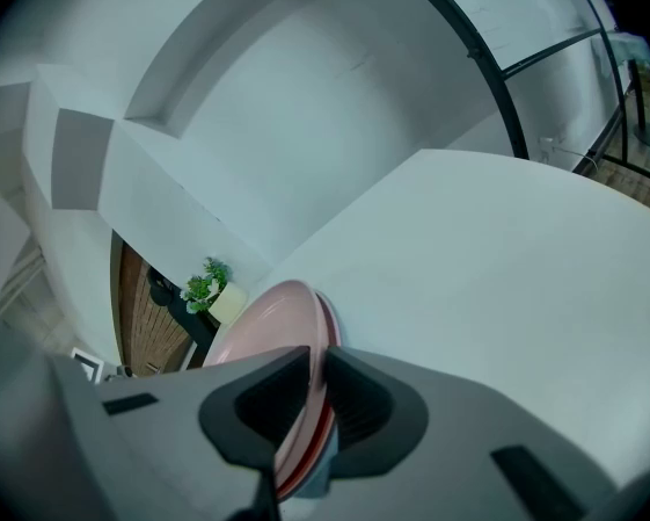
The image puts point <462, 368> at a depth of 84 mm.
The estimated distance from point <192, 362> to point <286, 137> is 1479 mm.
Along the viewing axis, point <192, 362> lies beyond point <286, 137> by 479 mm.
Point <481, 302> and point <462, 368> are 48 mm apart.
